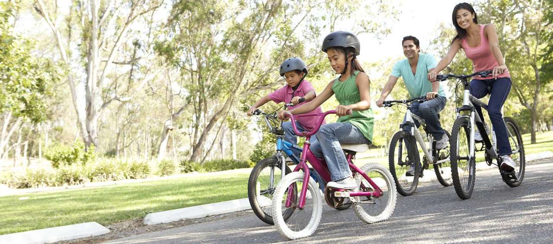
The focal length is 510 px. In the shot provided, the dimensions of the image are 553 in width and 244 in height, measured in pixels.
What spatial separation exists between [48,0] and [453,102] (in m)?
27.5

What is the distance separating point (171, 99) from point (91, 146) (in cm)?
862

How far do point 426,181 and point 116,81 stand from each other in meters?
29.9

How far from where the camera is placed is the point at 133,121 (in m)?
52.2

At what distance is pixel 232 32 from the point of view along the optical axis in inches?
1008

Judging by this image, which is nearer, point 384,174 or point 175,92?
point 384,174

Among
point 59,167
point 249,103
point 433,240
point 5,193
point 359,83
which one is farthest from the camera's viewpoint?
point 249,103

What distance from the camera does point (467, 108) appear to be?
18.9 feet

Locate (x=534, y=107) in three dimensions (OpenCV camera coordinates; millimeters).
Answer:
(15704, -908, 30797)

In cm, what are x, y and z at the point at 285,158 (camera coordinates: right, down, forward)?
(9, 38, 520)

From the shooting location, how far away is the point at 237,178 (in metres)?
13.7

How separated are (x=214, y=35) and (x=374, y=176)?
861 inches

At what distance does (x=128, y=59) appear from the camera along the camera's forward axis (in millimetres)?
30250

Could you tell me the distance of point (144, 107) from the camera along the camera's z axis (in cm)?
5091

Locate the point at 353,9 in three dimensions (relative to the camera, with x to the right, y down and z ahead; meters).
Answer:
(3.82, -5.62, 25.27)

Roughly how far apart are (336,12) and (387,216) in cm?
2195

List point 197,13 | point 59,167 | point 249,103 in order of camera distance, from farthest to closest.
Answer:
point 249,103, point 197,13, point 59,167

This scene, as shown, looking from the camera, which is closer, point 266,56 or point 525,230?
point 525,230

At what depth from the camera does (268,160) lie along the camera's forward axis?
16.6 ft

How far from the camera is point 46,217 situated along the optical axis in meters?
7.23

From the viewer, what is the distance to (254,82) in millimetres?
28016

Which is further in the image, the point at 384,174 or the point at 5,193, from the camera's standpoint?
the point at 5,193

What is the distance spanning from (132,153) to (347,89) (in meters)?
76.3
